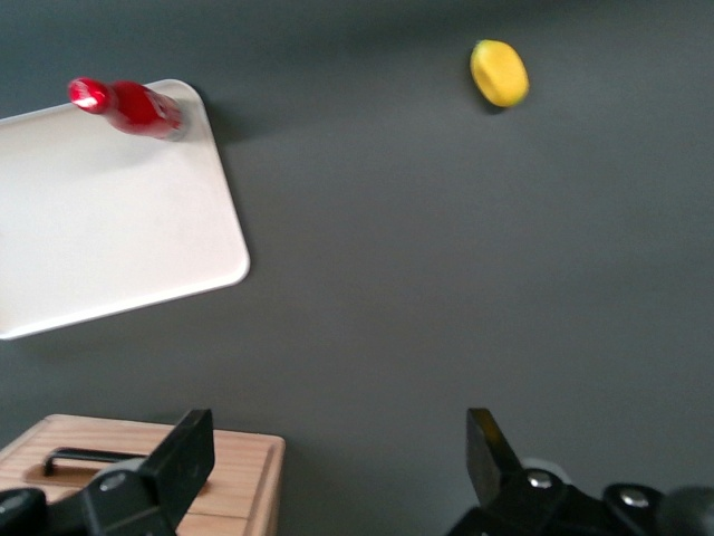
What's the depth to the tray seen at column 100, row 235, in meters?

0.55 m.

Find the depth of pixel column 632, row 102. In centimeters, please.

57 cm.

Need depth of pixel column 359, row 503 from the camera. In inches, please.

26 in.

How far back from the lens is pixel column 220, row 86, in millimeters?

529 mm.

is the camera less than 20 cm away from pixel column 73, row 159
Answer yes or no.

No.

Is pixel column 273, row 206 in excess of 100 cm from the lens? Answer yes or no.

No.

